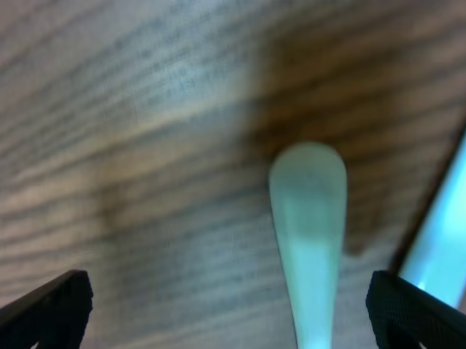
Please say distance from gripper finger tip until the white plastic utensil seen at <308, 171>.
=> Something like 1.7 in.
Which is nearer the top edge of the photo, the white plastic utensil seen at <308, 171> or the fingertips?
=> The white plastic utensil seen at <308, 171> is nearer the top of the photo than the fingertips.
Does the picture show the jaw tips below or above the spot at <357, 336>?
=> In the picture, the jaw tips are above the spot at <357, 336>.
